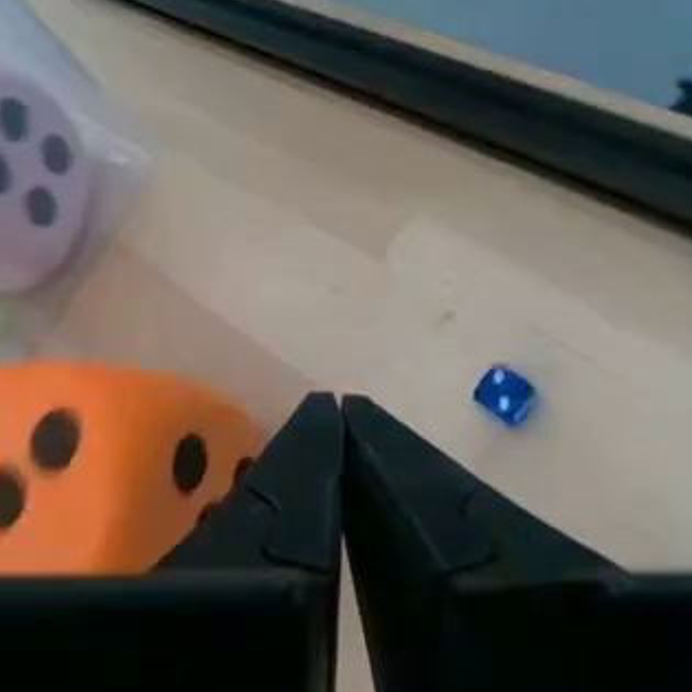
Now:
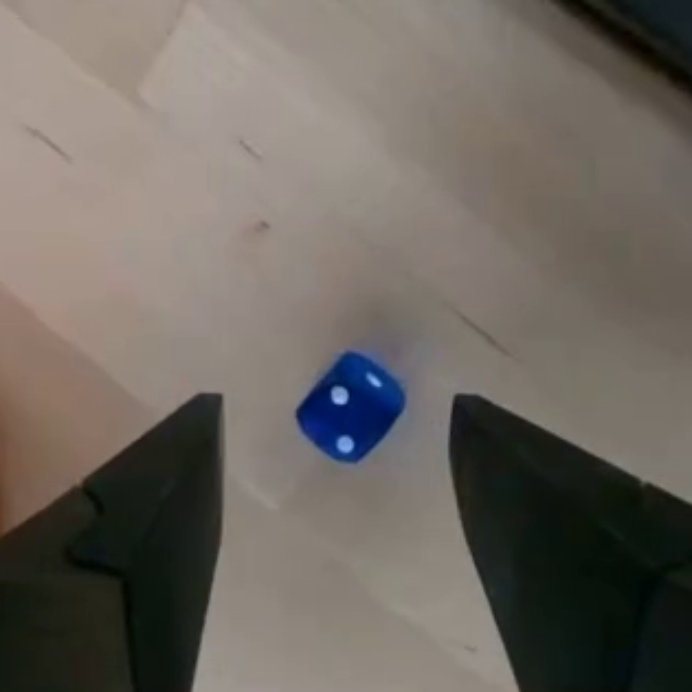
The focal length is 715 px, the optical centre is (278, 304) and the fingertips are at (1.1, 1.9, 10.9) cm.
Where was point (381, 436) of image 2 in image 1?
[525, 401]
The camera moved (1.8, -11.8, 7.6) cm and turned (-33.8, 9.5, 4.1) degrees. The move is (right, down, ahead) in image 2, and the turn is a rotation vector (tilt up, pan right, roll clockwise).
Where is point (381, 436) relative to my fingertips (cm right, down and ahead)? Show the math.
In image 1: (525, 401)
Lens distortion: small
With the camera's turn undone = (525, 401) rotated by (33.8, -9.5, -4.1) degrees = (405, -57)
Shift in y = -57 - 436 = -493 px
Pixels from centre = -57 - 304 = -361 px
Depth = (focal length * move down - pixels from centre * move ahead) / shift = (715 * (-11.8) - (-361) * 7.6) / (-493) = (-8437 - (-2743.6)) / (-493) = -5693.4 / (-493) = 11.5 cm
Right of the camera = (x - centre x) * depth / focal length = (381 - 278) * 11.5 / 715 = 1.7 cm
Down from the camera = (y - centre y) * depth / focal length = (436 - 304) * 11.5 / 715 = 2.1 cm
From the fingertips = (right, down, depth) - fingertips = (1.7, 2.1, 11.5) - (1.1, 1.9, 10.9) = (0.6, 0.2, 0.6) cm
Would the fingertips close on that exact spot? maybe
